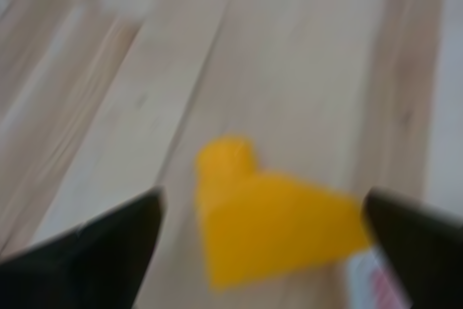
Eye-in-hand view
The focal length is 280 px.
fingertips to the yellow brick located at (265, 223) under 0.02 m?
Yep
